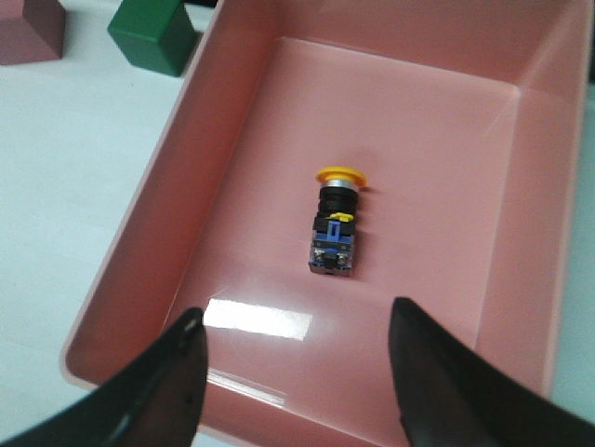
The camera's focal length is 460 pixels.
- button position in the image: 335,224
- the spot at 545,326 camera range: 23.8 cm
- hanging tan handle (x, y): can't see any hanging tan handle
